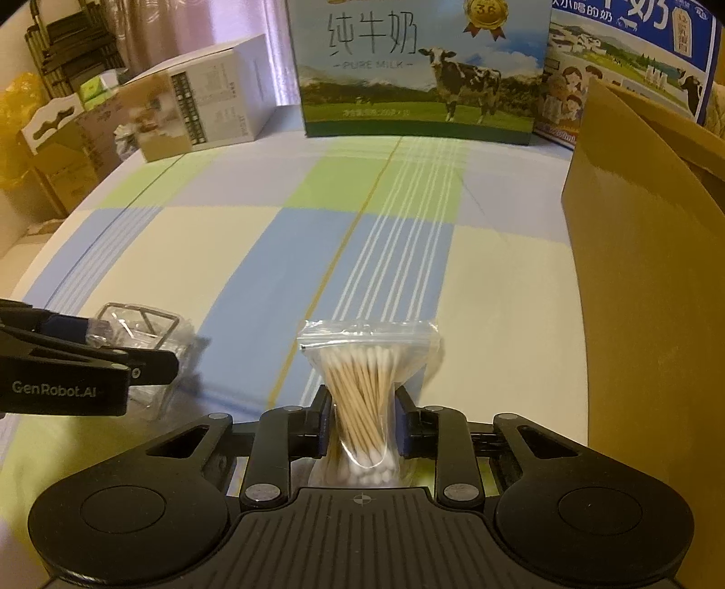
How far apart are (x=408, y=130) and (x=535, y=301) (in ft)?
0.841

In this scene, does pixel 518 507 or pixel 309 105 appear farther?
pixel 309 105

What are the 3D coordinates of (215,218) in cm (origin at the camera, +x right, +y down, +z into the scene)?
(-13.2, -8.7, 28.0)

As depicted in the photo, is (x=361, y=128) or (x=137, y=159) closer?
(x=361, y=128)

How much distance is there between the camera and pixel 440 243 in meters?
0.240

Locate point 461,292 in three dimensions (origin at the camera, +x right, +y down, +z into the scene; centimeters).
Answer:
(6.4, -1.4, 21.1)

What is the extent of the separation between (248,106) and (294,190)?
0.551 feet

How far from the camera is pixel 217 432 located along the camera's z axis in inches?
3.14

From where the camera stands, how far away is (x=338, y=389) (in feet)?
0.449

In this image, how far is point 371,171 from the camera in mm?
308

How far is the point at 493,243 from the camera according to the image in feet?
0.777

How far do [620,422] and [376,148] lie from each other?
1.094ft

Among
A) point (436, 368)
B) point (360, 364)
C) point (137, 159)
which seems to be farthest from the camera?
point (137, 159)

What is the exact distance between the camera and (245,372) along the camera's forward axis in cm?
18.6

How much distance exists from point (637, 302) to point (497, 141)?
0.983ft

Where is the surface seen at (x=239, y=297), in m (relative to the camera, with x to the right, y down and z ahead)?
(-0.083, -0.011, 0.220)

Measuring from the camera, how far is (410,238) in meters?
0.245

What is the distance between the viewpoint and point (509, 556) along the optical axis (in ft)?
0.132

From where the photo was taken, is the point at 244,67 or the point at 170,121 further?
the point at 170,121

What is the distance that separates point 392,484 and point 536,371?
0.110m

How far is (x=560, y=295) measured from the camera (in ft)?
0.671

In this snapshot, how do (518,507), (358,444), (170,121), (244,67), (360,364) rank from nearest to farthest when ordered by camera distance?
(518,507) → (358,444) → (360,364) → (244,67) → (170,121)

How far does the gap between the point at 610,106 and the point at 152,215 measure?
1.359ft
